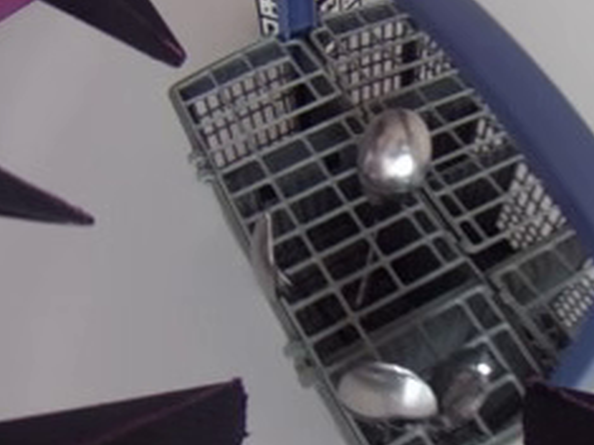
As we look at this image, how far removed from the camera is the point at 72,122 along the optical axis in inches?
17.44

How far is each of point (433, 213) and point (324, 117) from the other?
0.076 meters

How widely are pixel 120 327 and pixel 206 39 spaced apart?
25.7 centimetres

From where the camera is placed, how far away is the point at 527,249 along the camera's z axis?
21.3cm

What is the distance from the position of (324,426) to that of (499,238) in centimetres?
15.1

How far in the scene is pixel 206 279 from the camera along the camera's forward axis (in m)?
0.357

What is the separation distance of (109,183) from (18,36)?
0.250 m

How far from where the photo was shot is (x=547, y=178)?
12.4 cm

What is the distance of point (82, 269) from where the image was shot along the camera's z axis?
1.219 feet

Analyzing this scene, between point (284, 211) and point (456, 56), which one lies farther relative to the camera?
point (284, 211)

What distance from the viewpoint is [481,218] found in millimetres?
223

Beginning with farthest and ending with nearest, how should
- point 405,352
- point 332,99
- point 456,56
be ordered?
1. point 332,99
2. point 405,352
3. point 456,56

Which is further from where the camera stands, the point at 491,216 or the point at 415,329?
the point at 491,216

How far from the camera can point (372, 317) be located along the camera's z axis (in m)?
0.209

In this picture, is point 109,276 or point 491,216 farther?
point 109,276

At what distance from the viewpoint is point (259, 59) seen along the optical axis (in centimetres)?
28.1

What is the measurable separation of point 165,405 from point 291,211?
0.516ft

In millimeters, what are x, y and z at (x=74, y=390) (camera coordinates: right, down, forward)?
(-141, 101, 329)

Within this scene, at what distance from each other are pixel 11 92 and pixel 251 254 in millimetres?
375

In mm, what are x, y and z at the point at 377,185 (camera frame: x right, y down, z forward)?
(31, -14, 222)

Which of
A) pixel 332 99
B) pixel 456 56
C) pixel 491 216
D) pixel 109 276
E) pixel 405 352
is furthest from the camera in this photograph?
pixel 109 276

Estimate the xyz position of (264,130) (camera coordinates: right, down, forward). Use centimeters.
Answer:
(-1.5, -4.1, 25.7)

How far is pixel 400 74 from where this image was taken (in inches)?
10.59
